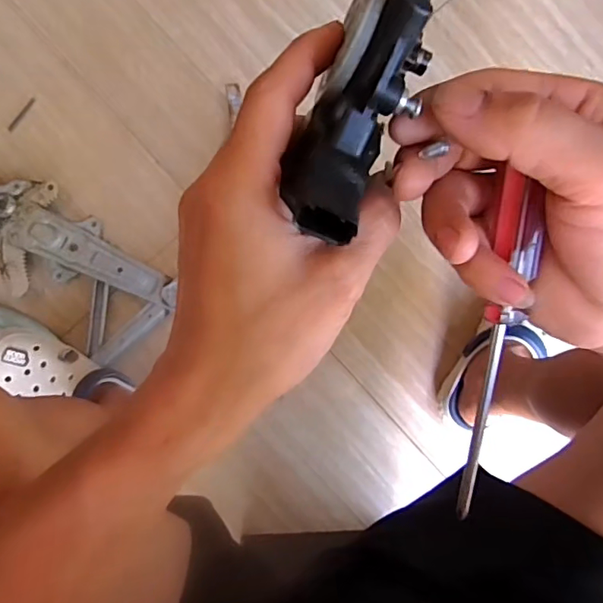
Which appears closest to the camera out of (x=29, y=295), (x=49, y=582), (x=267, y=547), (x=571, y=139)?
(x=571, y=139)

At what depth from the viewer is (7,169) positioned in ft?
2.391

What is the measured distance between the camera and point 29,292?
2.372 ft

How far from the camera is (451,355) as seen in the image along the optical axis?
2.492ft

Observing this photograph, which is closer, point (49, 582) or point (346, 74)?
point (346, 74)

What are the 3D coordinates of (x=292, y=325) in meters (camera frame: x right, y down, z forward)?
(-0.003, 0.009, 0.190)

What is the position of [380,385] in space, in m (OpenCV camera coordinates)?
(0.116, 0.124, 0.765)

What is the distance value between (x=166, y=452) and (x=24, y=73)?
2.477 ft

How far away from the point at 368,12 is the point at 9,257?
670mm

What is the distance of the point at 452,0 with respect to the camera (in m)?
0.807

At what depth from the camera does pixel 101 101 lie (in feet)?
2.488

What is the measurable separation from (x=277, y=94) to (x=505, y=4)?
76.7 cm

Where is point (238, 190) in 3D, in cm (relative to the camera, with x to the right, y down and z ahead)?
(-2.2, -3.9, 17.9)

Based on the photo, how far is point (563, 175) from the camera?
17.3 centimetres

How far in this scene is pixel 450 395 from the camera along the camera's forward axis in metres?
0.732

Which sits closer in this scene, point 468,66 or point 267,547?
point 267,547

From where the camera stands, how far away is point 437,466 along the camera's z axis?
2.477 feet

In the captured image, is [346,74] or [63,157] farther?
[63,157]

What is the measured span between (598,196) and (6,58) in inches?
32.88

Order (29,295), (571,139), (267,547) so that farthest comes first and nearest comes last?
(29,295) > (267,547) > (571,139)

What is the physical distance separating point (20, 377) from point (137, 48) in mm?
491

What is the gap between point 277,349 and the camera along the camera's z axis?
19.1cm

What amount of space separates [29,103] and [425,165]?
0.735 meters
